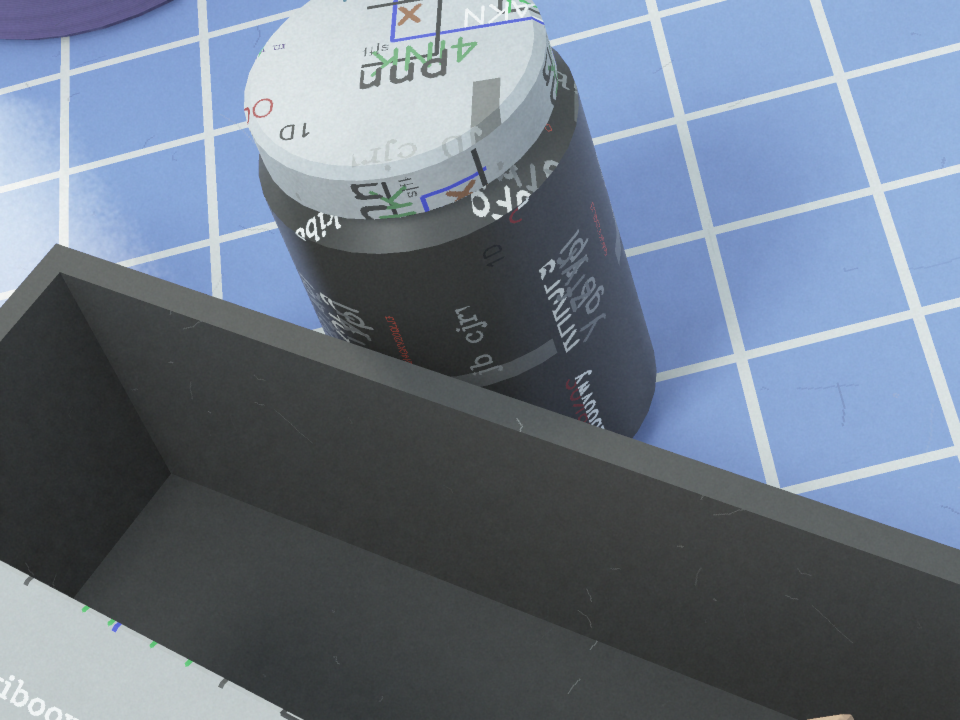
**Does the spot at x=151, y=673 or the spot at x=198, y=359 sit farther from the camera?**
The spot at x=198, y=359.

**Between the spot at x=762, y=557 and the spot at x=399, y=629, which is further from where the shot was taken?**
The spot at x=399, y=629.

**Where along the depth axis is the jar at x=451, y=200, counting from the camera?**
Roughly 47.0 cm.

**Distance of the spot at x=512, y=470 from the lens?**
Roughly 47.3 cm.

